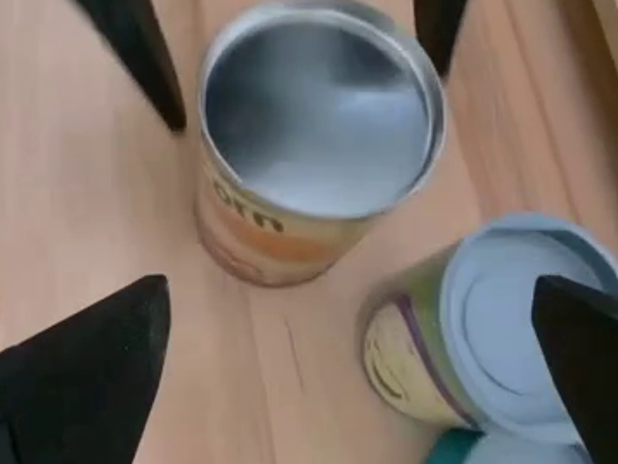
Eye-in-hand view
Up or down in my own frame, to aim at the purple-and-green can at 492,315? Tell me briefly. Move the hand down.
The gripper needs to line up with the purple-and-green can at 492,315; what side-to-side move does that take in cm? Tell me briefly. About 4.4 cm to the right, I think.
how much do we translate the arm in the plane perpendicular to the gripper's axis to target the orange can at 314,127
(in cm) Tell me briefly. Approximately 0.9 cm to the left and 2.3 cm up.
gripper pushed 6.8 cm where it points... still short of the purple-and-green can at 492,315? no
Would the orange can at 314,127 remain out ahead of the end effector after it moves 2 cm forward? yes
